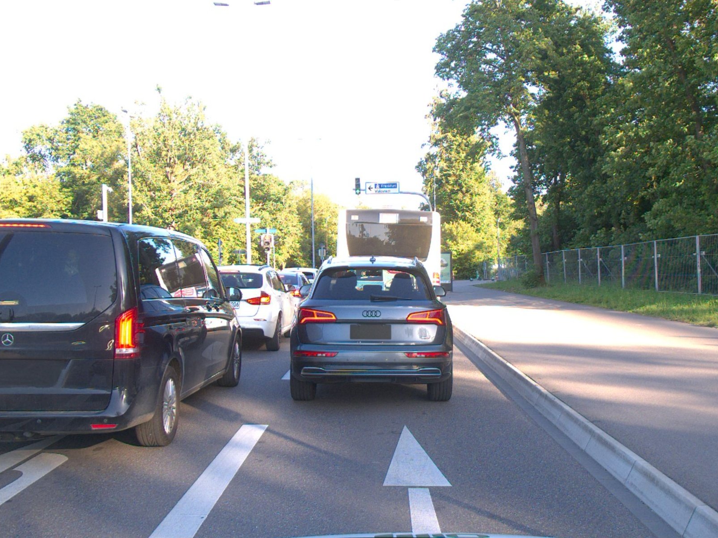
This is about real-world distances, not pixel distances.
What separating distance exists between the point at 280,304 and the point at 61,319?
8152 mm

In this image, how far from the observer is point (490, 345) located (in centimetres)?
1266

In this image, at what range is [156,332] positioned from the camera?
5.90 metres

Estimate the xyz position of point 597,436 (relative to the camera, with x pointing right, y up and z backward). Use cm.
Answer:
(206, -137, -617)

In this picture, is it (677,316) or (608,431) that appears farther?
(677,316)

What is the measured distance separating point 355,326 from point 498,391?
2.50 metres

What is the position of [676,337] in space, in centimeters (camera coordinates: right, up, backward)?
(565, -117, -1267)

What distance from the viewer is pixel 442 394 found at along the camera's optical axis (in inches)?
312

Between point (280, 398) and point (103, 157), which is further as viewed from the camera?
point (103, 157)

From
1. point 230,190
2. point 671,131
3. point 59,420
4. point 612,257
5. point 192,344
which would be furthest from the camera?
point 230,190

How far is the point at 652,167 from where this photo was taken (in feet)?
92.5

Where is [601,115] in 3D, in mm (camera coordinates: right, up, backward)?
(11912, 7170, -35042)

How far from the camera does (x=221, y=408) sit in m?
8.05

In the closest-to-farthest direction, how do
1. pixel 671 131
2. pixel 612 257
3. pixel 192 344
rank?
pixel 192 344 < pixel 671 131 < pixel 612 257

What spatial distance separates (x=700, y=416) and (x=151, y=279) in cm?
491

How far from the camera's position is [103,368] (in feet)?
18.0

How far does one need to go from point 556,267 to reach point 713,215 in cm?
2117

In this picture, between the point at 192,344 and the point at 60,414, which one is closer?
the point at 60,414

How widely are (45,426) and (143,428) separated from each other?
856 mm

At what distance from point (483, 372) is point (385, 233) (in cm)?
696

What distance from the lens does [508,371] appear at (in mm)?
10227

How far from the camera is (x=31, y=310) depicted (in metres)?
5.45

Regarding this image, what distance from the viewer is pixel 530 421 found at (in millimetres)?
7382
